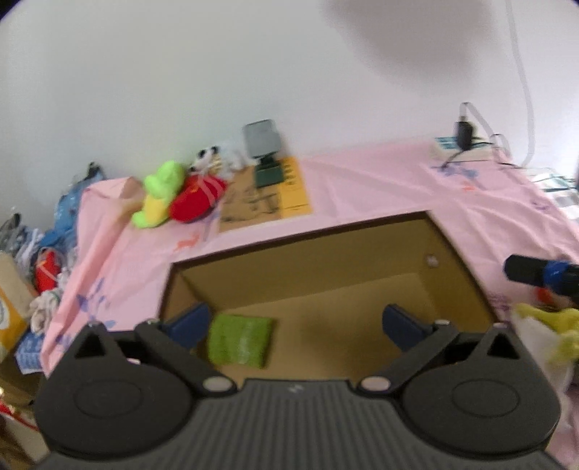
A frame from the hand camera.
For the brown-and-orange book at pixel (x=268, y=195) versus the spot at pixel (x=490, y=427), closer to the camera is the spot at pixel (x=490, y=427).
The open cardboard box at pixel (x=326, y=253) and the green plush at pixel (x=159, y=193) differ in depth, and the closer of them is the open cardboard box.
The photo places the green soft cloth at pixel (x=239, y=340) at a depth of 29.2 centimetres.
The red plush at pixel (x=197, y=199) appears at a camera distance of 54.4 centimetres.
The distance from the camera to the spot at pixel (x=268, y=404) comes out to 5.2 centimetres.
The 3D distance between the open cardboard box at pixel (x=326, y=253) and the green plush at pixel (x=159, y=193) comes to 39.6 centimetres.
